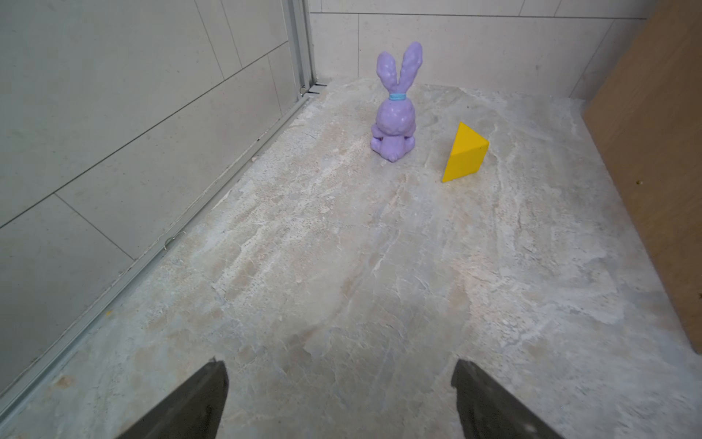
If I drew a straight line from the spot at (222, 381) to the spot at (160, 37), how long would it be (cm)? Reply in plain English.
Measured in 3D, the distance from the spot at (222, 381) to the spot at (160, 37) is 28.0 cm.

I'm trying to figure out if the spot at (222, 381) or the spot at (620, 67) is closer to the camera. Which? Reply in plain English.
Of the spot at (222, 381) and the spot at (620, 67), the lower depth value goes to the spot at (222, 381).

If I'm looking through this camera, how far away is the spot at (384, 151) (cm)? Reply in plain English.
The distance from the camera to the spot at (384, 151) is 25.1 cm.

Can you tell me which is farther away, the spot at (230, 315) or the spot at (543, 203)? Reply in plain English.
Between the spot at (543, 203) and the spot at (230, 315), the one that lies farther from the camera is the spot at (543, 203).

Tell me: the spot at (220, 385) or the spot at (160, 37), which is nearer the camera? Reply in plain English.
Looking at the spot at (220, 385) and the spot at (160, 37), what sits nearer the lens is the spot at (220, 385).

